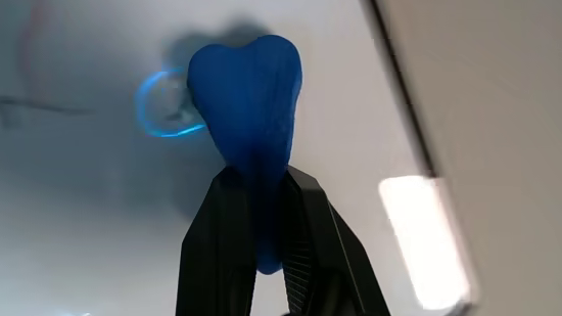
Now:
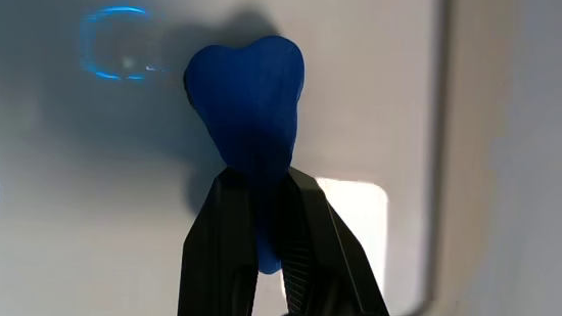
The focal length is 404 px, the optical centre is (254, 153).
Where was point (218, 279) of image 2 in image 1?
on the gripper
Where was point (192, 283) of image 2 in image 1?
on the gripper
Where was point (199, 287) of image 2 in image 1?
on the gripper
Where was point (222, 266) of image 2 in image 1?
on the gripper
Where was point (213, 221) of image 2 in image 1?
on the gripper
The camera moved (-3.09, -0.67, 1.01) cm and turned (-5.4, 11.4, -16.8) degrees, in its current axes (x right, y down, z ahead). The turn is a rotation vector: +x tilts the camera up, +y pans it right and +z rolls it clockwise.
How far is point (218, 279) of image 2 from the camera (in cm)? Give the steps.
Same point in image 1: it moves with the camera, so can't triangulate
Estimated depth ≈ 8.1 cm
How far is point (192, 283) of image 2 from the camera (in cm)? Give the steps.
Same point in image 1: it moves with the camera, so can't triangulate
Estimated depth ≈ 8.2 cm
